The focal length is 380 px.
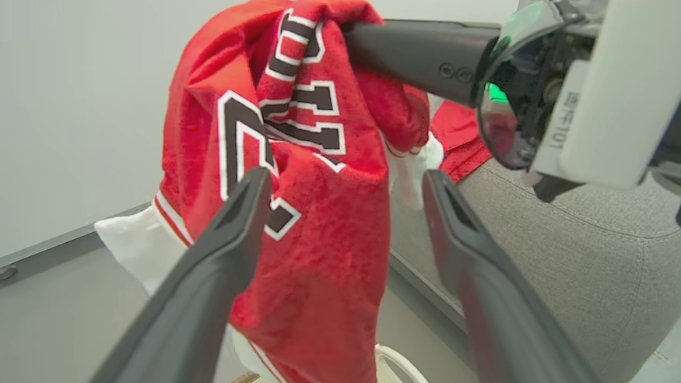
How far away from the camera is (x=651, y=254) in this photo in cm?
38.2

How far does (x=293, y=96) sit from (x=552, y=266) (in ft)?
1.30

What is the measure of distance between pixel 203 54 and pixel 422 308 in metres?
0.67

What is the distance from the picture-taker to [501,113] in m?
0.13

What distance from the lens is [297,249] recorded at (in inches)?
5.84

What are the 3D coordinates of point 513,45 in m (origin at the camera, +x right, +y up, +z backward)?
(0.054, 0.046, -0.118)

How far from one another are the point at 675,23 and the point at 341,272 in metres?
0.13

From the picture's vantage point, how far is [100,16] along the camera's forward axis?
2.083ft

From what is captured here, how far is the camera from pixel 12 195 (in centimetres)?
66.7

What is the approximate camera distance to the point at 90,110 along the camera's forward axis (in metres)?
0.69

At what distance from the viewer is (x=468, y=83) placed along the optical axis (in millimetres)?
134

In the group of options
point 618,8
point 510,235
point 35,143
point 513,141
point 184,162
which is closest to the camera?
point 618,8

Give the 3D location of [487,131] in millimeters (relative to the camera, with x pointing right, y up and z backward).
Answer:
(53, 22, -137)

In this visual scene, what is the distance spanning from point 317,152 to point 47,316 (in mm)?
818

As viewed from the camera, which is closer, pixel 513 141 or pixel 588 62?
pixel 588 62

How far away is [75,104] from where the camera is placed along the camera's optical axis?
2.195 feet

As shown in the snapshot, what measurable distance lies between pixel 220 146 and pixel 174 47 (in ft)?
2.33

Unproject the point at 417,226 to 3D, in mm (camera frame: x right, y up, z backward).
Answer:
(115, -51, -568)

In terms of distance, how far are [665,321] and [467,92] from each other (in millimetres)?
463

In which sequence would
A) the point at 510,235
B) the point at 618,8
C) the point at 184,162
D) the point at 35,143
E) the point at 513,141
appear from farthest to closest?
the point at 35,143 > the point at 510,235 > the point at 184,162 > the point at 513,141 > the point at 618,8

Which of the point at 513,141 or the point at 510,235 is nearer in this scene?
the point at 513,141

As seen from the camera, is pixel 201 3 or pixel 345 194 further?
pixel 201 3

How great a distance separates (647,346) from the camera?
432 millimetres
